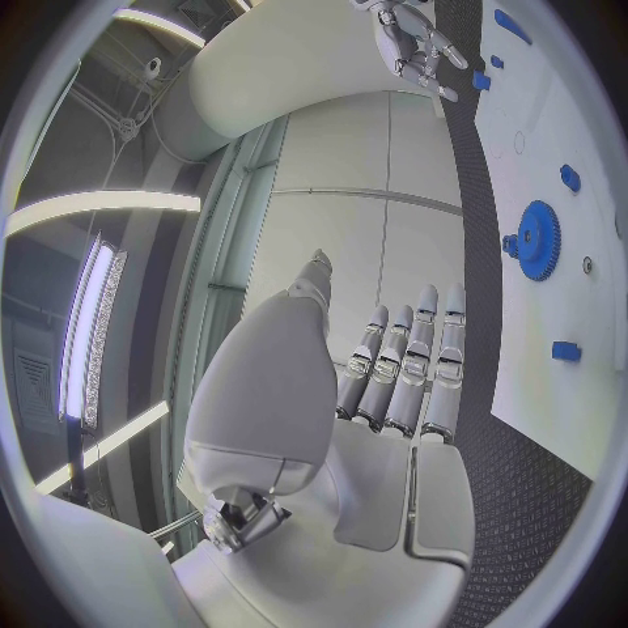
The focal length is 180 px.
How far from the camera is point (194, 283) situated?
5.144ft

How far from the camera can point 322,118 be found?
3.743ft

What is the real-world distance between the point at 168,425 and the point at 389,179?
2.692 meters

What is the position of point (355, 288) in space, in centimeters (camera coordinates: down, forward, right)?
(-12.6, 96.1, 20.6)

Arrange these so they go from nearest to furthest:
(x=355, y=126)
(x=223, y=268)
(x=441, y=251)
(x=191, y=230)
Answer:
1. (x=441, y=251)
2. (x=355, y=126)
3. (x=191, y=230)
4. (x=223, y=268)

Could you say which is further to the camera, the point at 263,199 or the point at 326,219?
the point at 263,199

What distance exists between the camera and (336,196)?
1.044 meters

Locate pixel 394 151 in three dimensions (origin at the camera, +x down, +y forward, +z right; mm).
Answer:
(-885, 921, 510)

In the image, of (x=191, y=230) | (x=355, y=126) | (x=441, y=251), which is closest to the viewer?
(x=441, y=251)

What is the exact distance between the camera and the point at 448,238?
795 millimetres

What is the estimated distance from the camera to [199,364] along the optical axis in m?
1.738

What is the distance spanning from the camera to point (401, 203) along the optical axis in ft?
2.944

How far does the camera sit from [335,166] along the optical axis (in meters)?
1.062

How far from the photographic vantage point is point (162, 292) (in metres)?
1.446

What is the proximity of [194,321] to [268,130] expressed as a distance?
7.083ft

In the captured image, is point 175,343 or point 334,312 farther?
point 175,343

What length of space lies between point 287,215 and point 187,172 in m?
1.537

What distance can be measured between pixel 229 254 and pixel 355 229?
147.0 cm

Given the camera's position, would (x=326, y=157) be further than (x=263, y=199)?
No

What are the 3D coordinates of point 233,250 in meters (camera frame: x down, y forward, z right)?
(-0.590, 1.789, -0.933)

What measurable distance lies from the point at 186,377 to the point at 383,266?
6.764ft

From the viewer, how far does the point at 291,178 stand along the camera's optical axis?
1.188m

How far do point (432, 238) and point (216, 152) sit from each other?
2293 millimetres
